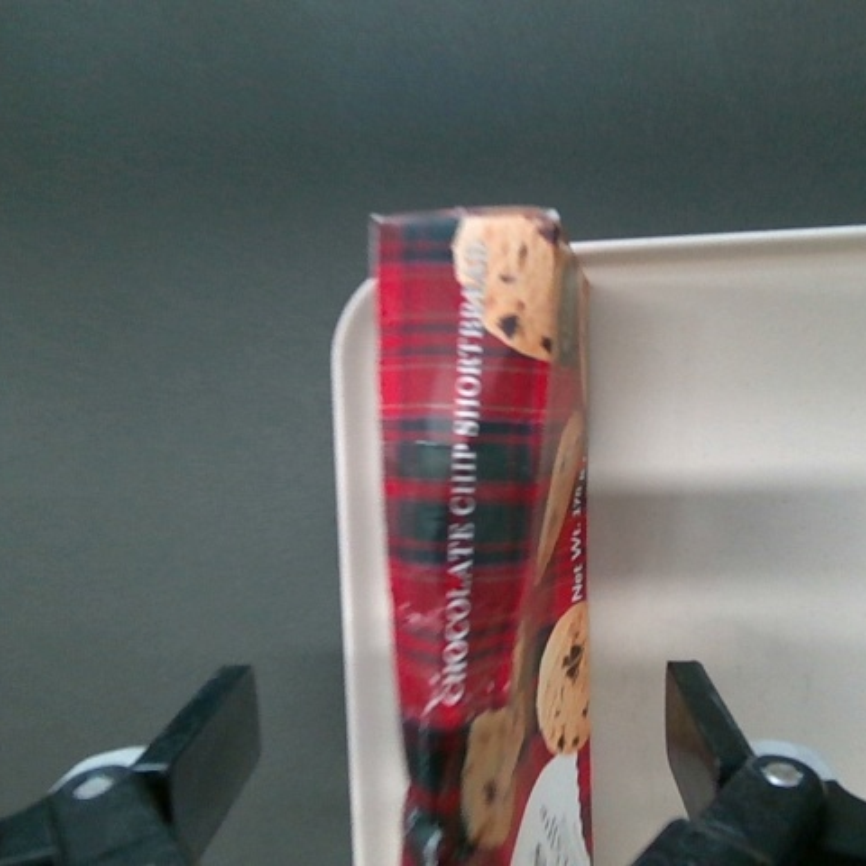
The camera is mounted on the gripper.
The range from the camera to the box at 484,576 is 13.5 centimetres.
Measured left/right from the fingertips, the box at 484,576 sits 0.7 centimetres right.
